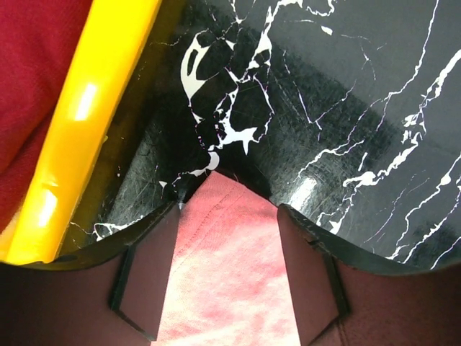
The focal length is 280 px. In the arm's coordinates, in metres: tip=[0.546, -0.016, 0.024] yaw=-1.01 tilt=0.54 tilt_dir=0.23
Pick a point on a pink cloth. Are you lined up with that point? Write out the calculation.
Pink cloth: at (227, 297)
Going straight down, the gripper lands at: (226, 206)
Offset right in the picture ≈ 0.002 m
Offset up in the picture ≈ -0.068 m
Picture right, in the arm's axes = (cos(yaw), sin(yaw)) = (cos(-1.01), sin(-1.01)) = (0.532, -0.847)
Picture up, in the arm's axes = (-sin(yaw), cos(yaw)) = (0.847, 0.532)
Move = offset right × picture right + offset up × picture up = 0.002 × (0.532, -0.847) + (-0.068) × (0.847, 0.532) = (-0.057, -0.038) m
New position = tip + move = (0.546, -0.016) + (-0.057, -0.038) = (0.489, -0.054) m
Distance to move = √((-0.057)² + (-0.038)²) = 0.069 m
Lined up (within 0.02 m)? 0.069 ≥ 0.02, so no
